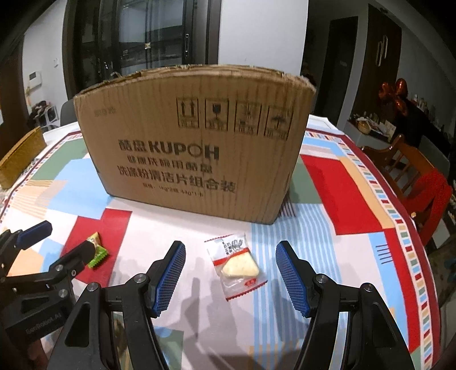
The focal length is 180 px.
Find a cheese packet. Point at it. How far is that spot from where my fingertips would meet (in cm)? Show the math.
Where the fingertips would meet: at (232, 244), depth: about 12.9 cm
Cheese packet: at (239, 274), depth: about 14.6 cm
Ahead = object depth - fingertip depth = 14.6 - 12.9 = 1.7 cm
Right of the fingertips: about 0.7 cm
Down from the fingertips: about 3.3 cm
Distance = sqrt(ahead^2 + right^2 + down^2) = sqrt(1.7^2 + 0.7^2 + 3.3^2) = 3.8 cm
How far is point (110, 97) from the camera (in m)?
0.10
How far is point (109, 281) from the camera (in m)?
0.13
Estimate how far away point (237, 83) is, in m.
0.09
